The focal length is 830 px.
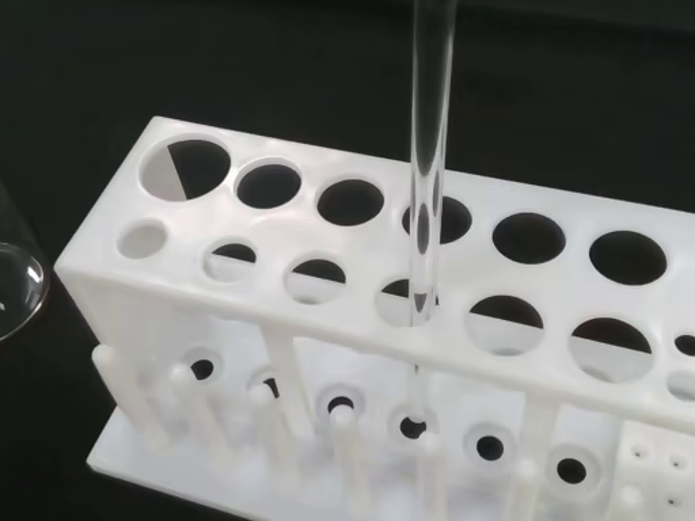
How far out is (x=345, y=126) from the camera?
0.414 metres

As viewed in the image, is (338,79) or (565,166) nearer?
(565,166)

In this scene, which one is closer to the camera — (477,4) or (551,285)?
(551,285)

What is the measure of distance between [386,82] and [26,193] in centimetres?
18.8

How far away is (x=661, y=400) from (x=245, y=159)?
15.2 cm

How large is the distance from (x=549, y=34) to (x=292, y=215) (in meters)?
0.241

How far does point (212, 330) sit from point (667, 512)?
182mm

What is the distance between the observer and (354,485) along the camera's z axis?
0.908ft

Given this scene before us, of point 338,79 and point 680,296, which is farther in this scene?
point 338,79

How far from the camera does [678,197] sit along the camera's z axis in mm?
370

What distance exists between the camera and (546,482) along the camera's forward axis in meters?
0.294

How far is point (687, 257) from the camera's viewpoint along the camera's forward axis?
0.244 m

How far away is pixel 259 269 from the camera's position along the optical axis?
253mm

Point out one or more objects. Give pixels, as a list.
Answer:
- glass rod (430, 139)

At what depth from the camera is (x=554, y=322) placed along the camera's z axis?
0.233m

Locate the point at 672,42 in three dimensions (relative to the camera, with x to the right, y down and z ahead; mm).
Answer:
(167, -112, 431)

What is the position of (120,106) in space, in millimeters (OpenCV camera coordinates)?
(-120, -81, 438)

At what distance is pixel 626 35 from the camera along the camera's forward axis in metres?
0.437
